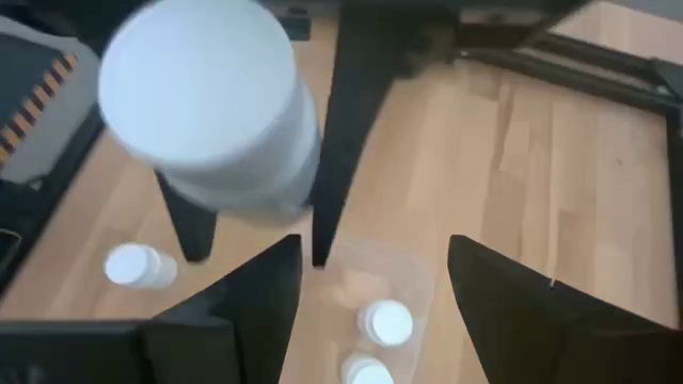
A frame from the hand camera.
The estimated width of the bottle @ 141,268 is 4.0 cm.
